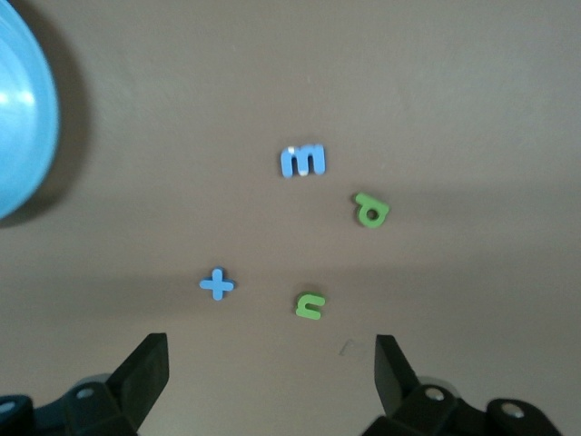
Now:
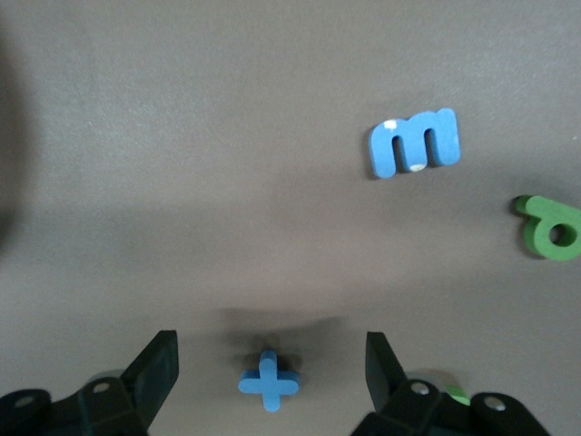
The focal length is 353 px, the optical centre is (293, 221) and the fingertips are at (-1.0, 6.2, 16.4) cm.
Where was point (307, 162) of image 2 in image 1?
[248, 165]
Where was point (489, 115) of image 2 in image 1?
[341, 150]
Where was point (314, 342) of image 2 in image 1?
[244, 263]
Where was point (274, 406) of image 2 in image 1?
[219, 297]
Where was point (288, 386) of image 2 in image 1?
[227, 286]
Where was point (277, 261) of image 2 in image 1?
[228, 216]
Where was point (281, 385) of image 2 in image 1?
[224, 285]
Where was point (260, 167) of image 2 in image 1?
[223, 165]
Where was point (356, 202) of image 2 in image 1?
[271, 189]
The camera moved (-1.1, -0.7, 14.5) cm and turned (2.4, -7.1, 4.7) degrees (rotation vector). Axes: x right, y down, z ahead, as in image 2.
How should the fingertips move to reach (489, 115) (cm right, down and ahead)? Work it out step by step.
In image 1: (341, 150)
Lens distortion: small
Without the rotation = (341, 150) rotated by (-2.4, 7.1, -4.7) degrees = (380, 158)
Parallax in x = 380 - 489 = -109 px
Pixels from centre = 380 - 293 = 87 px
Depth = (focal length * move right - pixels from centre * move ahead) / parallax = (353 * (-1.1) - 87 * 14.5) / (-109) = (-388.3 - 1261.5) / (-109) = -1649.8 / (-109) = 15.1 cm
Right of the camera = (x - centre x) * depth / focal length = (489 - 293) * 15.1 / 353 = 8.4 cm
Down from the camera = (y - centre y) * depth / focal length = (115 - 221) * 15.1 / 353 = -4.5 cm
Offset = (right, down, depth) - fingertips = (8.4, -4.5, 15.1) - (-1.0, 6.2, 16.4) = (9.4, -10.7, -1.3) cm
Between the fingers? no
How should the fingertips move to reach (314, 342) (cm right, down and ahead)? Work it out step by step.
In image 1: (244, 263)
Lens distortion: small
Without the rotation = (244, 263) rotated by (-2.4, 7.1, -4.7) degrees = (292, 280)
Parallax in y = 280 - 342 = -62 px
Pixels from centre = 280 - 221 = 59 px
Depth = (focal length * move down - pixels from centre * move ahead) / parallax = (353 * (-0.7) - 59 * 14.5) / (-62) = (-247.1 - 855.5) / (-62) = -1102.6 / (-62) = 17.8 cm
Right of the camera = (x - centre x) * depth / focal length = (314 - 293) * 17.8 / 353 = 1.1 cm
Down from the camera = (y - centre y) * depth / focal length = (342 - 221) * 17.8 / 353 = 6.1 cm
Offset = (right, down, depth) - fingertips = (1.1, 6.1, 17.8) - (-1.0, 6.2, 16.4) = (2.1, -0.1, 1.4) cm
Between the fingers? maybe
